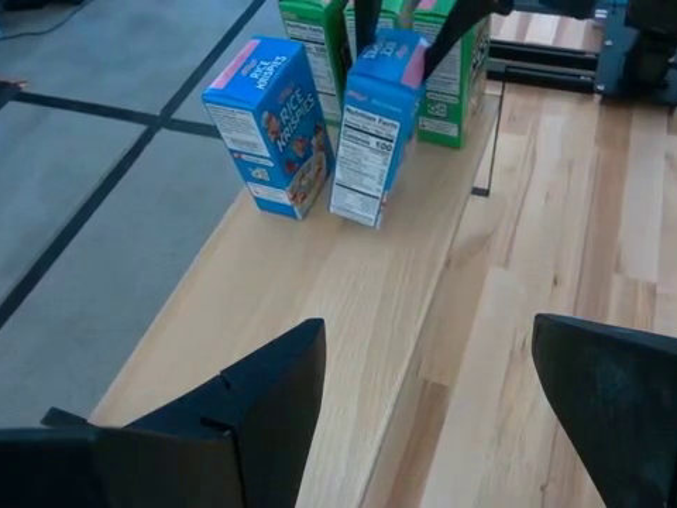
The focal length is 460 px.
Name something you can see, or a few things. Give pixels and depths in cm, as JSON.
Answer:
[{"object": "shelf", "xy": [339, 305], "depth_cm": 34.2}]

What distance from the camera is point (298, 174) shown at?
366 mm

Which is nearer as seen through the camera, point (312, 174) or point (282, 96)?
point (282, 96)

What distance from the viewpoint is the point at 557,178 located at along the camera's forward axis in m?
0.55

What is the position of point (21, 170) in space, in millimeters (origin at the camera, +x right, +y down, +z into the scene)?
(-1354, -361, 2098)

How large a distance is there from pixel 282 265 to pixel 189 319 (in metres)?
0.08

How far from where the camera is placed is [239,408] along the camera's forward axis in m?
0.07

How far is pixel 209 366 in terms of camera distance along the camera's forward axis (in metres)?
0.33

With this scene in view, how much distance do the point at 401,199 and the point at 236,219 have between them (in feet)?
0.47

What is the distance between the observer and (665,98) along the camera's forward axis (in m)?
0.57

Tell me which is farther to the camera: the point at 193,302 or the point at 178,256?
the point at 178,256

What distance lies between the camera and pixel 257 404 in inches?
2.69

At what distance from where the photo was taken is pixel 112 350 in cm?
150.9

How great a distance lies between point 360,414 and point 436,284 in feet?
0.36

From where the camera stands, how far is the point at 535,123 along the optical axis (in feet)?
2.02

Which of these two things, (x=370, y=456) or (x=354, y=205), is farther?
(x=354, y=205)

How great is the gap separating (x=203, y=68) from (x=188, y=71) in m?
0.08

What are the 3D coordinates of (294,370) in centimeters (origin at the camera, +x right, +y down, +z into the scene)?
(-0.8, 2.1, 8.3)
